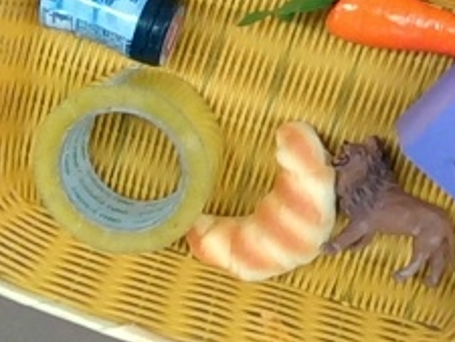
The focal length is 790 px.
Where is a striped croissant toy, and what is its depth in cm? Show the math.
Pixel: (263, 243)
Opposite edges: (227, 271), (329, 156)
Size in pixels = √((329 - 227)² + (271 - 156)²) = 154 px
Physical size ≈ 10.2 cm
Distance = focal length · physical size / size in pixels = 790 · 10.2 / 154 = 52.3 cm
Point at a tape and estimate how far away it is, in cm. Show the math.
Pixel: (106, 221)
Opposite edges: (64, 226), (197, 93)
Size in pixels = √((197 - 64)² + (226 - 93)²) = 188 px
Physical size ≈ 11.9 cm
Distance = focal length · physical size / size in pixels = 790 · 11.9 / 188 = 50.0 cm
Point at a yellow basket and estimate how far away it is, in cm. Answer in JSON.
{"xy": [334, 332], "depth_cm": 52.5}
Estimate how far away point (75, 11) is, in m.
0.465
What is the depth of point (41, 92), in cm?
53.1
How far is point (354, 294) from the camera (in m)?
0.540
